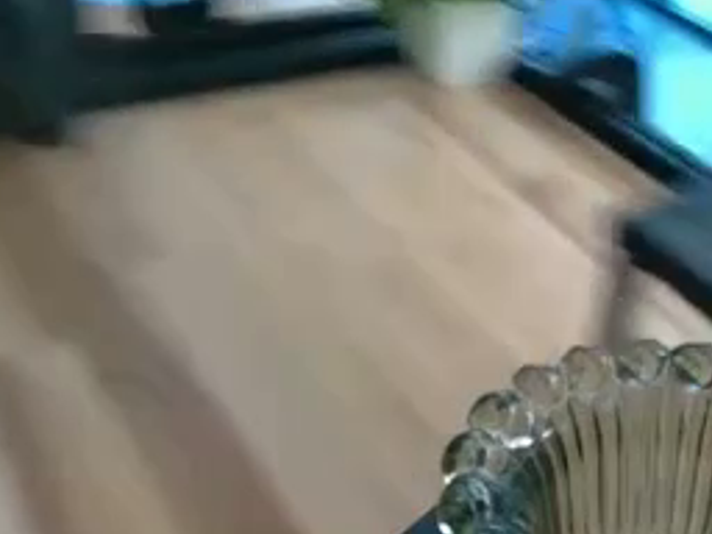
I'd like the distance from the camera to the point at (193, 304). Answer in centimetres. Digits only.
48.2
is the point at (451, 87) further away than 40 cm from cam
yep
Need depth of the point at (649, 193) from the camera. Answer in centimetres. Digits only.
57.3
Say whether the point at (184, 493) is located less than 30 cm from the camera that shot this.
nope
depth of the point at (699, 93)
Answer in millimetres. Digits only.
2762
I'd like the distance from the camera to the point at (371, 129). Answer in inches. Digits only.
25.3
